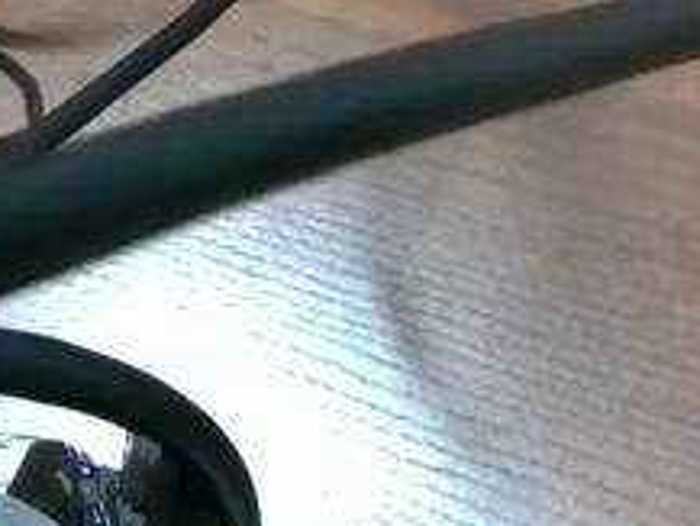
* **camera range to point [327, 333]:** 10.6 inches
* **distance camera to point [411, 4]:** 9.9 inches
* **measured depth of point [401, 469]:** 10.8 inches
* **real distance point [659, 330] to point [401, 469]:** 2.7 inches
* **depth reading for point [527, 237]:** 10.2 inches
